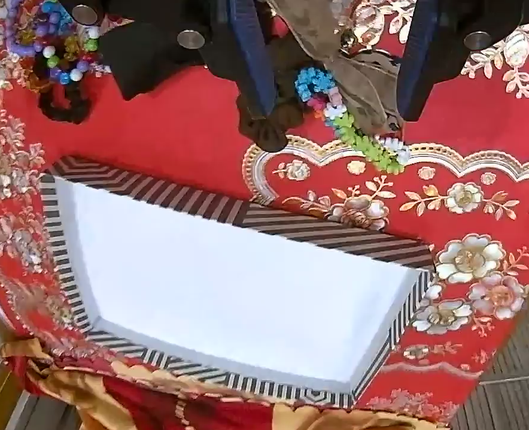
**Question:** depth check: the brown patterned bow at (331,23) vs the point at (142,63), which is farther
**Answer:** The point at (142,63).

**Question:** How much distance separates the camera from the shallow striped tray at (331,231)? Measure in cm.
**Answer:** 26.8 centimeters.

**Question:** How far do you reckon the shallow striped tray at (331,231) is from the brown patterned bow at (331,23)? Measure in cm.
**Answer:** 14.8 centimeters.

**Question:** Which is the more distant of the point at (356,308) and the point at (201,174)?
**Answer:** The point at (356,308).

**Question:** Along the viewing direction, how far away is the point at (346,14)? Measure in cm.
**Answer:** 20.1 centimeters.

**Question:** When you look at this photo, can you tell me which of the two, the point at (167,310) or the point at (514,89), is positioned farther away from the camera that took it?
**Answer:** The point at (167,310).

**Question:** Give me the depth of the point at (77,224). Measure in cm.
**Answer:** 34.1 centimeters.

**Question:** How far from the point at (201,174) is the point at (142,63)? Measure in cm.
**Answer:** 10.1 centimeters.

